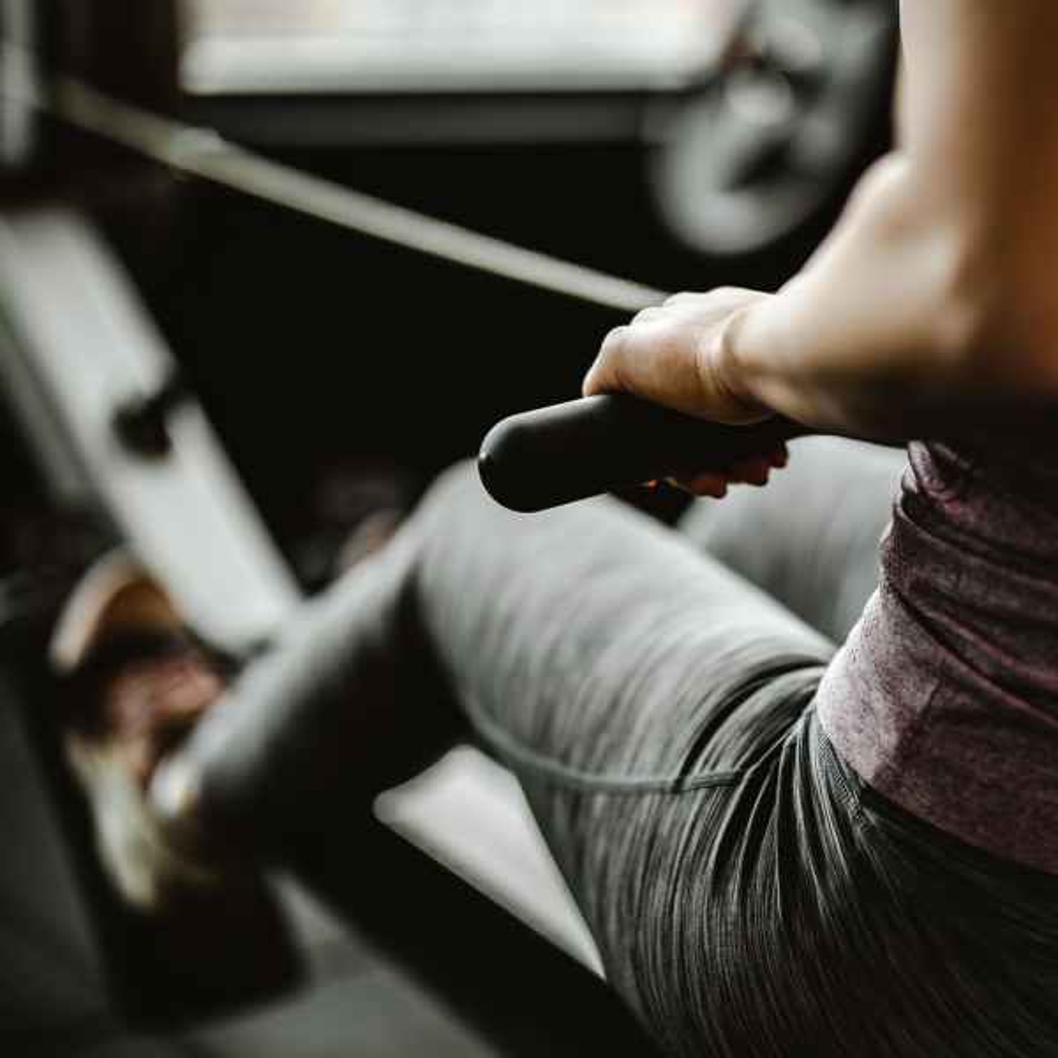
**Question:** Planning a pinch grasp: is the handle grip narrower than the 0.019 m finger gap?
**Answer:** no

